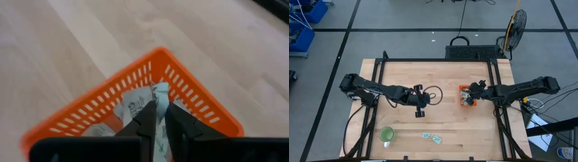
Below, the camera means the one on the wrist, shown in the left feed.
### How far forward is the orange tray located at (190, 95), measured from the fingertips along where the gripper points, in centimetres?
4.1 centimetres.

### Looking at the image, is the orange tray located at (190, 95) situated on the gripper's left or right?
Right.

